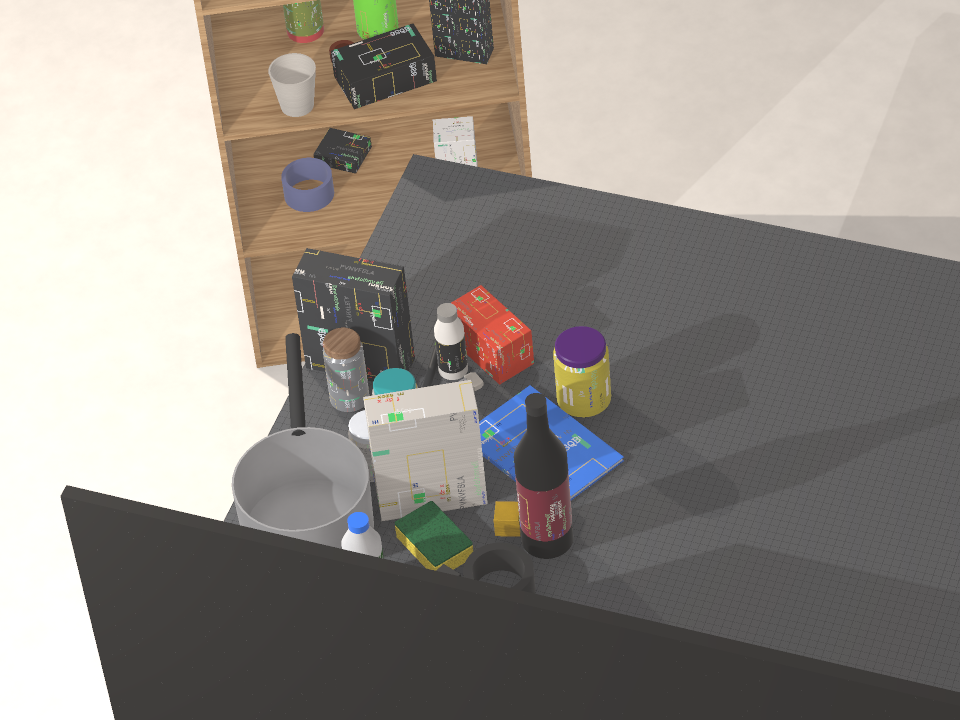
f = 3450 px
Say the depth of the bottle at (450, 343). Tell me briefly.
Its depth is about 17.1 feet.
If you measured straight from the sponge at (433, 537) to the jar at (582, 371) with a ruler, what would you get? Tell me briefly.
My estimate is 1.1 feet.
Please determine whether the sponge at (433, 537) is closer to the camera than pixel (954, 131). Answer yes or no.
Yes
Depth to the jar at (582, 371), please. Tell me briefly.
About 16.8 feet.
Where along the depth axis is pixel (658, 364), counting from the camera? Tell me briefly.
The depth is 17.3 feet.
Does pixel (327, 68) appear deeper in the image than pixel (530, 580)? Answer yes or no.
Yes
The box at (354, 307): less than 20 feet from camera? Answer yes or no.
Yes
